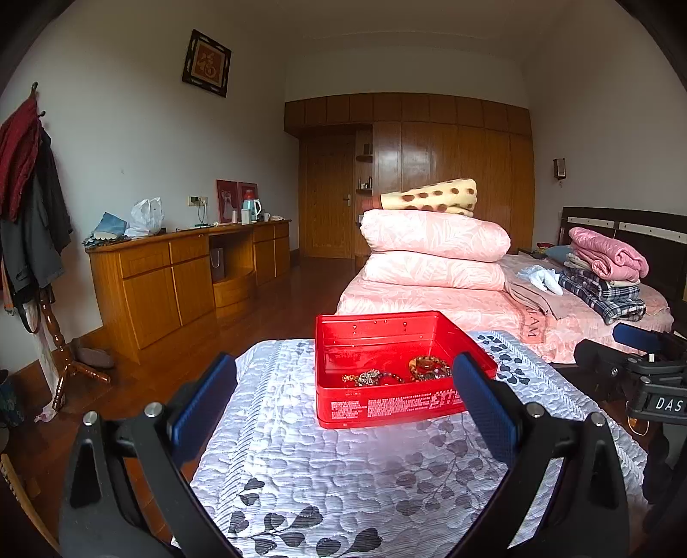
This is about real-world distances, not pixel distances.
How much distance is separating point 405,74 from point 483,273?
11.536 ft

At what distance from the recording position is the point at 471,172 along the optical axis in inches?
121.13

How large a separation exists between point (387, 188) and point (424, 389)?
3430 millimetres

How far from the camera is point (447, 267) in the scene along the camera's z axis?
1.05 meters

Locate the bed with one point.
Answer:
(570,330)

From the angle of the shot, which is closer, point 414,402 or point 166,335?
point 414,402

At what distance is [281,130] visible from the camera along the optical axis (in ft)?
11.27

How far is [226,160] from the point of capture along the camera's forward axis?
2411 millimetres

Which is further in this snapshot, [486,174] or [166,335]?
[486,174]

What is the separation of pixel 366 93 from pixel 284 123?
1.32m

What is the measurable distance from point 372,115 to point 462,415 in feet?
12.56

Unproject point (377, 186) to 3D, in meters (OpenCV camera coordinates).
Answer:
(0.433, -1.292, 3.418)

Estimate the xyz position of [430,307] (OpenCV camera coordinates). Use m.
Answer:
(0.302, 0.090, 0.908)

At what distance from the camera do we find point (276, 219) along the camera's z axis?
2756 millimetres

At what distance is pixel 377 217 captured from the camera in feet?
3.58

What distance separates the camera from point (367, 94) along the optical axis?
121.84 inches

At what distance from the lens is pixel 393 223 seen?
1.06 m

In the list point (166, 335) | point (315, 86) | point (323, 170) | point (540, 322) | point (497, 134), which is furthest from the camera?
point (323, 170)
